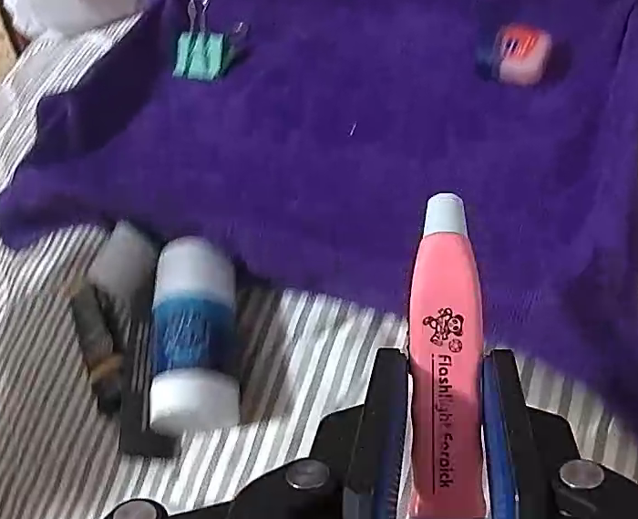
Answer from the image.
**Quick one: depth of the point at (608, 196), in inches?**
7.3 inches or so.

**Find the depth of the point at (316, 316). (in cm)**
23.8 centimetres from the camera.

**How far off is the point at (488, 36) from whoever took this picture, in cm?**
The camera is 27.7 centimetres from the point at (488, 36).

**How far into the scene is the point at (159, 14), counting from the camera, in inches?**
Estimated at 14.8 inches.

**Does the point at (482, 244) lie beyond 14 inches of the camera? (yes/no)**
No.

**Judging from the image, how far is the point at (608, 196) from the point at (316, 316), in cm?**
Roughly 12.8 centimetres in a straight line.

